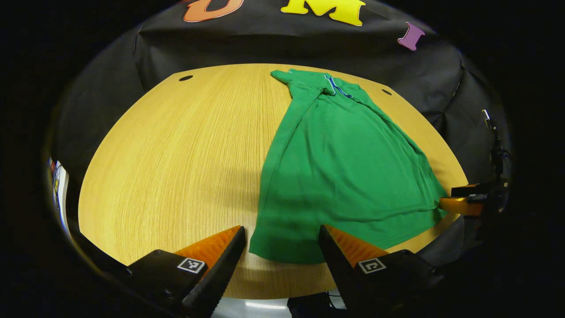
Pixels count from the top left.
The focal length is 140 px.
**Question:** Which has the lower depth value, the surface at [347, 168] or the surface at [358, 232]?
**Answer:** The surface at [358, 232] sits closer.

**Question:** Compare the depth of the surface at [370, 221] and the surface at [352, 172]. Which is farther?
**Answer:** That's the surface at [352, 172].

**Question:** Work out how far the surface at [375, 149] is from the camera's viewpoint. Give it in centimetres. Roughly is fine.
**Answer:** The camera is 20 cm from the surface at [375, 149].

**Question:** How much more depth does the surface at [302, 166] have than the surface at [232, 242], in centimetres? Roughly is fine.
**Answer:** About 7 cm.

